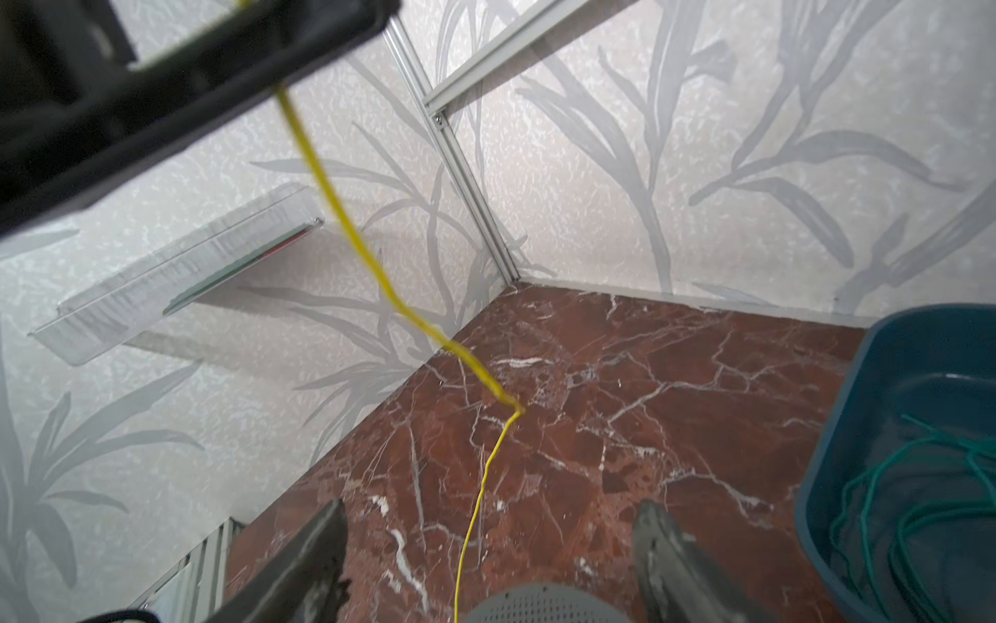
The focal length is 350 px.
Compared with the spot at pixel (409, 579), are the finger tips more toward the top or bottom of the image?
Top
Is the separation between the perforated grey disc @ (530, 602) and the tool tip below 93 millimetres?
No
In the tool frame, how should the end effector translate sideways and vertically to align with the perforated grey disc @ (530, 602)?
Right 35 millimetres; down 197 millimetres
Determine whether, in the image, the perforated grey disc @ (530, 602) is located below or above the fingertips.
Below
